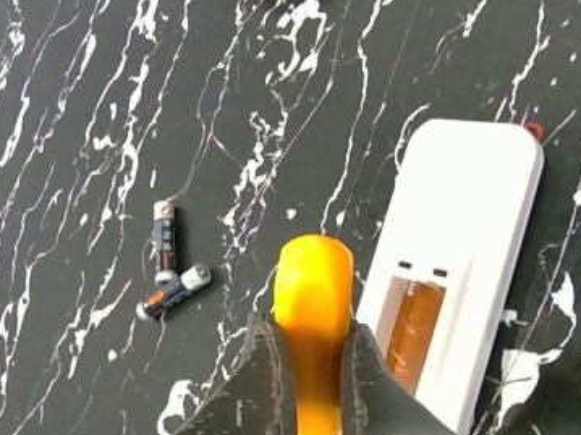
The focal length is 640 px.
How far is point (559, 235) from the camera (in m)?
0.210
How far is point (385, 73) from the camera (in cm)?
26.8
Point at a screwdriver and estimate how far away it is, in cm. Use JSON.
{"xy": [314, 275], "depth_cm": 12.2}
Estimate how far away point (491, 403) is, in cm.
20.9
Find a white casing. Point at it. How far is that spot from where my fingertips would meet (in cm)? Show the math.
Where the fingertips would meet: pixel (329, 341), depth ~ 14.9 cm
White casing: pixel (468, 175), depth ~ 21.6 cm
Ahead = object depth - fingertip depth = 21.6 - 14.9 = 6.7 cm
Right of the fingertips ~ 4.7 cm
Down from the fingertips ~ -4.8 cm
Straight-line distance = sqrt(ahead**2 + right**2 + down**2) = sqrt(6.7**2 + 4.7**2 + (-4.8)**2) = 9.5 cm
